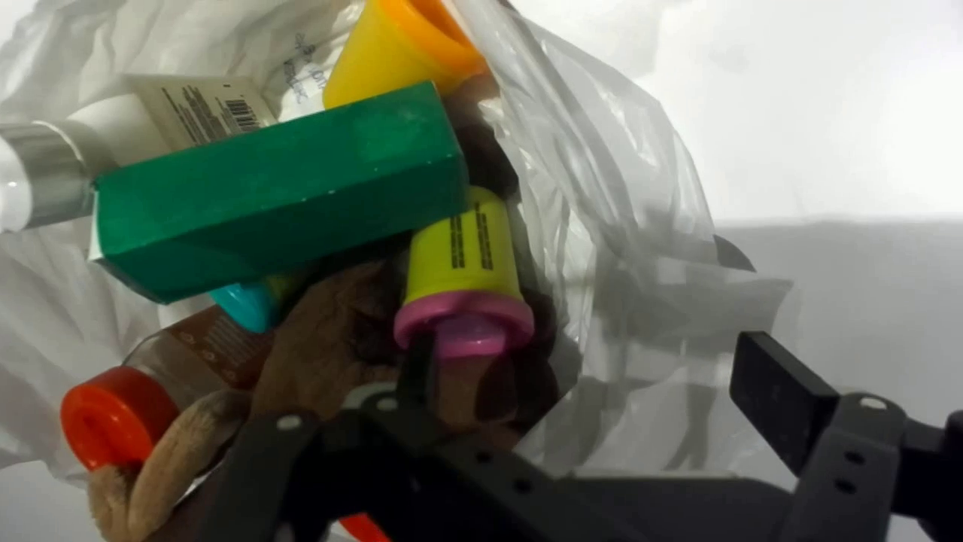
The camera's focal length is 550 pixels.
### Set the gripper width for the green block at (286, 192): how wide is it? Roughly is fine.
5 cm.

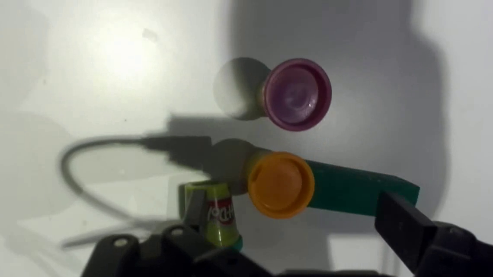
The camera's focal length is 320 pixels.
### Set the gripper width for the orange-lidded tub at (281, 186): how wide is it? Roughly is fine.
5 cm.

